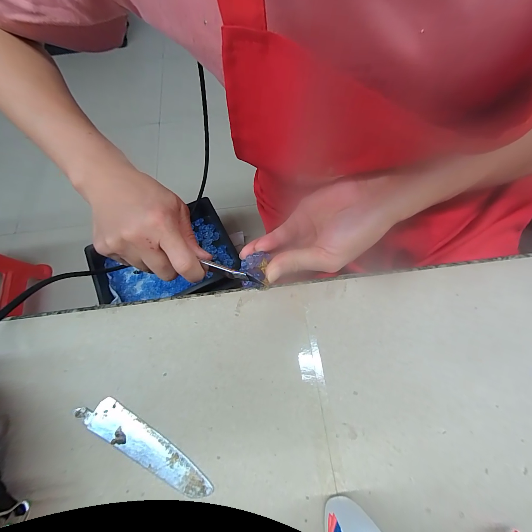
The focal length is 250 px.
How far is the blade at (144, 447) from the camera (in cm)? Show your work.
Opposite edges: (82, 408), (210, 494)
Real size ≈ 10.3 cm
Size in pixels = √((210 - 82)² + (494 - 408)²) = 154 px
Depth = focal length × real size / size in pixels = 250 × 10.3 / 154 = 16.7 cm
